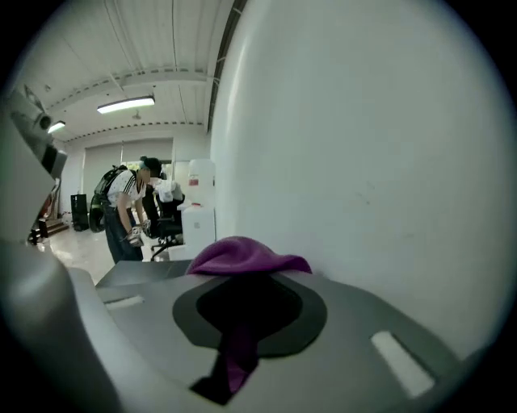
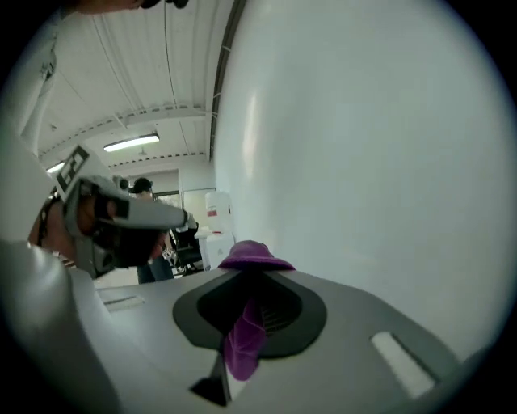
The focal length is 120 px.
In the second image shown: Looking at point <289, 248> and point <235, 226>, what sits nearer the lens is point <289, 248>.
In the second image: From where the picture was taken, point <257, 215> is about 61.2 centimetres away.
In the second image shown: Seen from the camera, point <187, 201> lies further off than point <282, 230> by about 271.8 centimetres.
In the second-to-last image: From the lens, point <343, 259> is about 8.1 centimetres away.
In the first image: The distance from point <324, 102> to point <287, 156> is 6.8 centimetres.
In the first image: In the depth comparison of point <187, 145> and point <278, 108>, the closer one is point <278, 108>.
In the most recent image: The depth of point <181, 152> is 313.7 centimetres.
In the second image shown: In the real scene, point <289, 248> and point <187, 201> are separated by 345.5 centimetres, point to point.
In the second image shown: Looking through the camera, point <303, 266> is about 32.9 centimetres away.
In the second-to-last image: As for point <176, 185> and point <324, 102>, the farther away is point <176, 185>.
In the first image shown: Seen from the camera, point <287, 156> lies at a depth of 13.5 centimetres.
